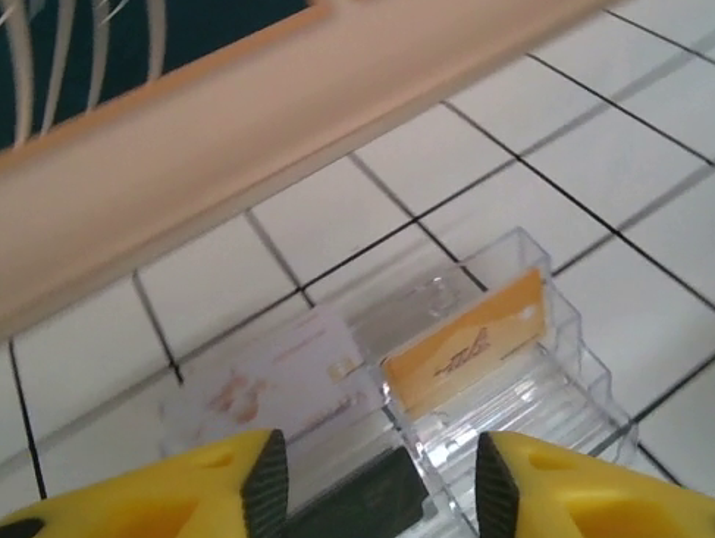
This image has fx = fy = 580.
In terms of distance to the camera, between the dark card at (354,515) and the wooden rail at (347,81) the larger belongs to the wooden rail.
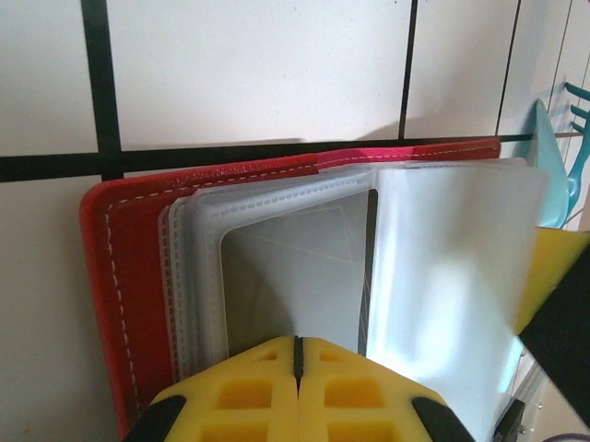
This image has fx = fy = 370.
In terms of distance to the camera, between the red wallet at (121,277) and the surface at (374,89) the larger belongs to the surface at (374,89).
